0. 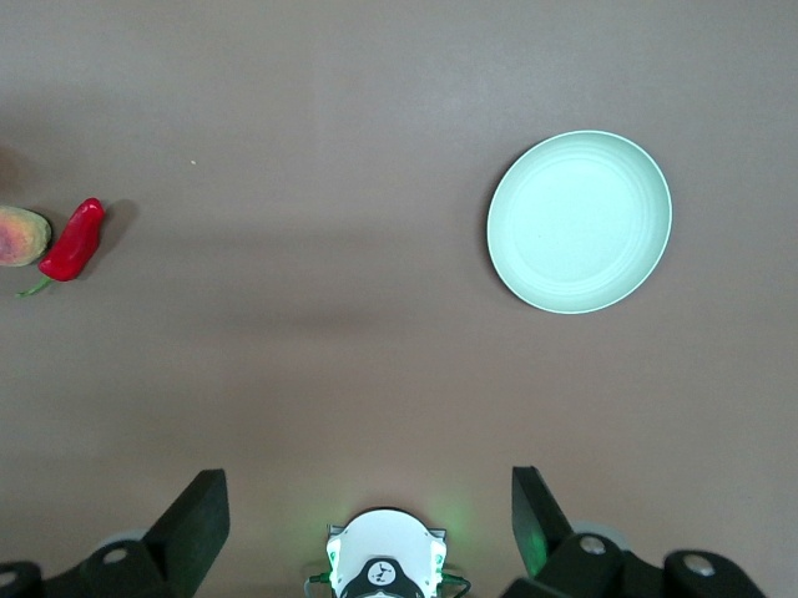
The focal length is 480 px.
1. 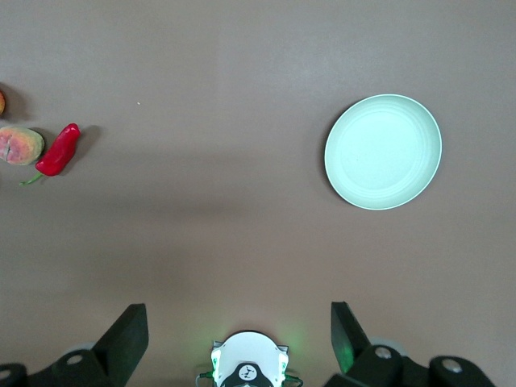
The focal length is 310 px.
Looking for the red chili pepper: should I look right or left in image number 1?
left
